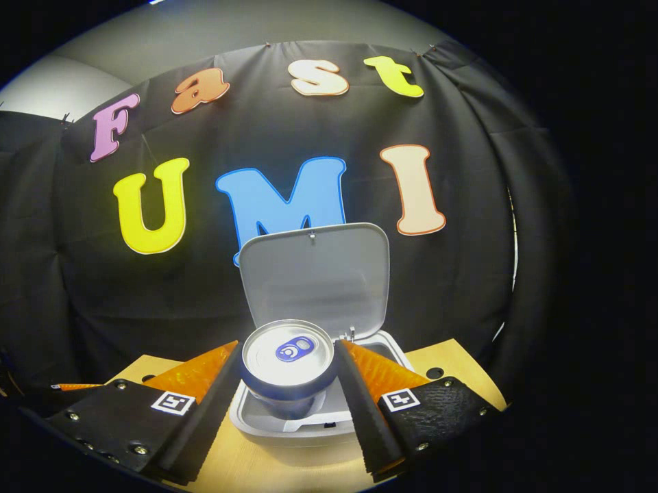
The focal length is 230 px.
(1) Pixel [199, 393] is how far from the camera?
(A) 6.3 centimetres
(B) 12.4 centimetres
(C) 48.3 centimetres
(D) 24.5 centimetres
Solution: A
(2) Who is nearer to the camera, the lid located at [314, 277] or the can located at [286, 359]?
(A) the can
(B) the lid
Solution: A
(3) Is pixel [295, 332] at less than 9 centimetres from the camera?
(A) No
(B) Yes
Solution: A
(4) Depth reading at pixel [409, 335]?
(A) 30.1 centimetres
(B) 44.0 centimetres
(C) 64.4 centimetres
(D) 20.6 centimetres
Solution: C
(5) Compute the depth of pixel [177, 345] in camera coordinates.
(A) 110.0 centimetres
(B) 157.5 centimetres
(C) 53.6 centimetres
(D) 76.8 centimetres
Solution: C
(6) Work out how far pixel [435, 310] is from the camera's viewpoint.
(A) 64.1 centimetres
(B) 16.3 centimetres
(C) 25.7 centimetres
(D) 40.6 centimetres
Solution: A
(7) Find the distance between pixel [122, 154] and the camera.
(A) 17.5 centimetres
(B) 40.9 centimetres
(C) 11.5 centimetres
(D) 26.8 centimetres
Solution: B
